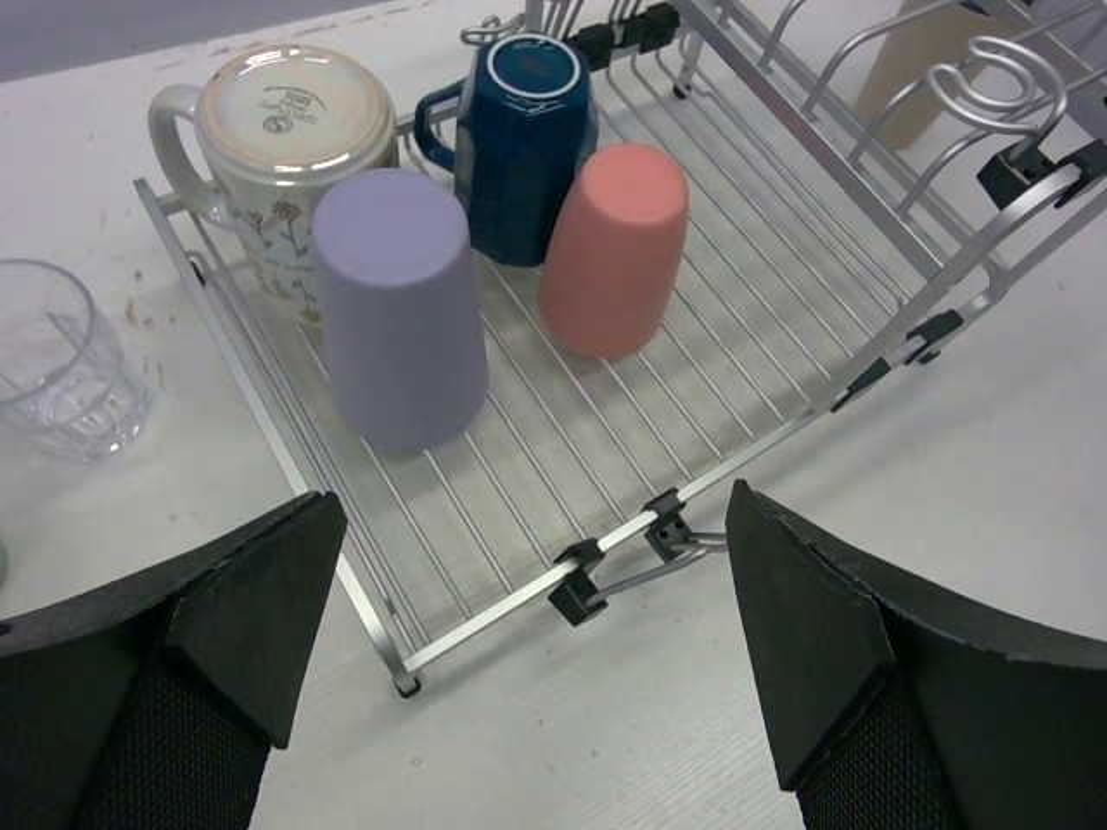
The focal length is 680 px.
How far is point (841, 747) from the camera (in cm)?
9.3
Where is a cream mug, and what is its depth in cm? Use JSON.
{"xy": [289, 120], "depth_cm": 29.4}
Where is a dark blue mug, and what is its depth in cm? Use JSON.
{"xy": [528, 128], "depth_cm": 33.2}
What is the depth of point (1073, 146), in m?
0.597
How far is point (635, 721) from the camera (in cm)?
36.3
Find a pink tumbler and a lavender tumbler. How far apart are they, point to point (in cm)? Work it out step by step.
Pink tumbler: at (613, 260), depth ≈ 32.8 cm
Lavender tumbler: at (390, 229), depth ≈ 26.0 cm
Offset across the image ≈ 9.1 cm
Depth offset = 32.8 − 26.0 = 6.8 cm
Distance = √(offset across the image² + depth offset²) = √(9.1² + 6.8²) = 11.4 cm
